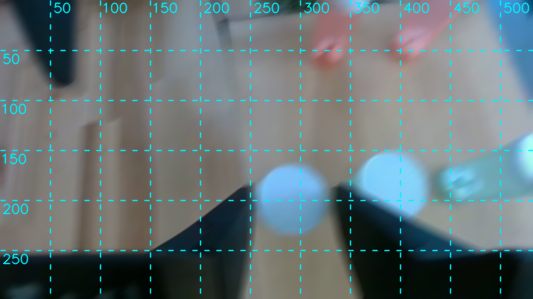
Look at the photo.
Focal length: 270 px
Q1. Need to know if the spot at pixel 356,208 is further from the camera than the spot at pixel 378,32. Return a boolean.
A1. false

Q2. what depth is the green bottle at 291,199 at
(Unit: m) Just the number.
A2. 0.101

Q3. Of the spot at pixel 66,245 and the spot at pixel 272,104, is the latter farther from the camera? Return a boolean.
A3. false

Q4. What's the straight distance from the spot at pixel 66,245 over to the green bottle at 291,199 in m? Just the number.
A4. 0.317

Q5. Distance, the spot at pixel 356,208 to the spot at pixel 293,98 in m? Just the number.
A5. 0.113

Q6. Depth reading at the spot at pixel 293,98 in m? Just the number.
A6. 0.182

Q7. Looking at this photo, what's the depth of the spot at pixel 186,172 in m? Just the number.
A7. 0.319

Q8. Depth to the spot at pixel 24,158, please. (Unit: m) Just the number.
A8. 0.323

